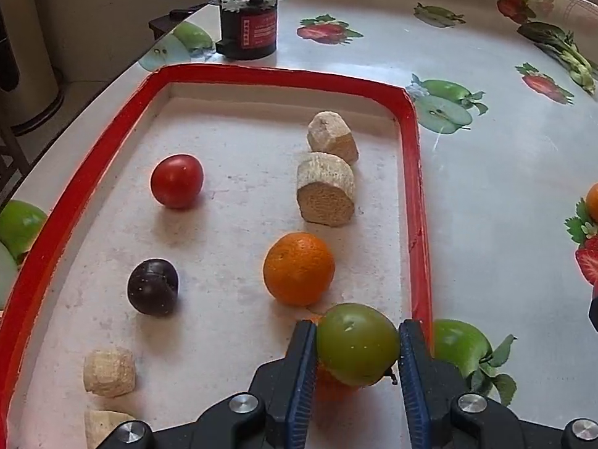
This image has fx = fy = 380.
Q: teleop here, will the green tomato at 356,339 fit between the pads at 0.52 in open? Yes or no?
A: No
Q: How far away from the viewer does the green tomato at 356,339 sit (inches)? Tell me briefly.
A: Roughly 4.4 in from the viewpoint.
Q: Do you think the red tomato at 174,183 or the red-rimmed tray is closer to the camera? Answer in a sentence.
A: The nearer one is the red tomato.
